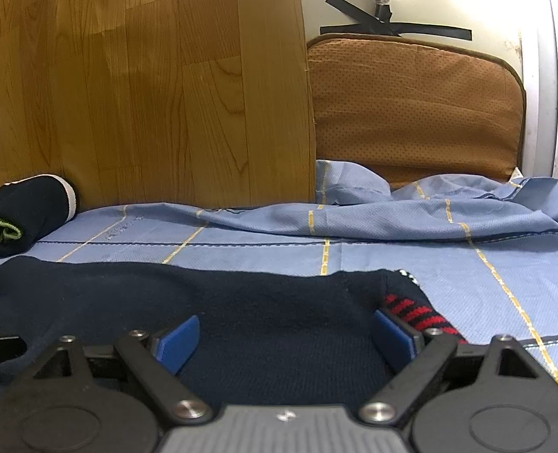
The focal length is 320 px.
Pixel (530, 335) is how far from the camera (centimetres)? 14.6
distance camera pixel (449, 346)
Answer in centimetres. 7.5
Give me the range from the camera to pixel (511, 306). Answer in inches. 6.9
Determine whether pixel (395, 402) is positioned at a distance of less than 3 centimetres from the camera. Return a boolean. False
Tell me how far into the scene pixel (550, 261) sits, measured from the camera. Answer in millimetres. 212
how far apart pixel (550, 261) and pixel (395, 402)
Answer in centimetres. 27.2
